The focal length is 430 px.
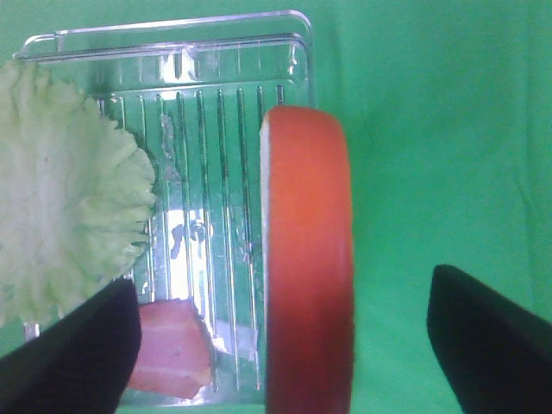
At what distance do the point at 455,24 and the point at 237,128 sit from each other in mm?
124

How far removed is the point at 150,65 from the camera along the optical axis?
0.23m

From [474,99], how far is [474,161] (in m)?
0.03

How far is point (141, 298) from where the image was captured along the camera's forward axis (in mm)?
236

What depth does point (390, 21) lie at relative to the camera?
225mm

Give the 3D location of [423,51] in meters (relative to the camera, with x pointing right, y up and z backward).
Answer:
(0.076, 0.072, -0.224)

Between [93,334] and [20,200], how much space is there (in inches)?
4.57

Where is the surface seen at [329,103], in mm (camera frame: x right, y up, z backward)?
(28, 46, -227)

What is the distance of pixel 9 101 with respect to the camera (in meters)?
0.18

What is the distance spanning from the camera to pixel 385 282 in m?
0.23

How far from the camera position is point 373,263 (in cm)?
22.7

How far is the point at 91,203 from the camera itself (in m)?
0.22

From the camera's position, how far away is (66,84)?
0.21 metres

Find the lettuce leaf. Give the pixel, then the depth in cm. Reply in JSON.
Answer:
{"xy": [60, 181], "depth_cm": 20.5}

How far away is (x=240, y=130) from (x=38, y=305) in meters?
0.12

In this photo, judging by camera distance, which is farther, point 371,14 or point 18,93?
point 371,14

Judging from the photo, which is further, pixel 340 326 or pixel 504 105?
pixel 504 105

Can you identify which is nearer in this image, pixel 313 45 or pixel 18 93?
pixel 18 93
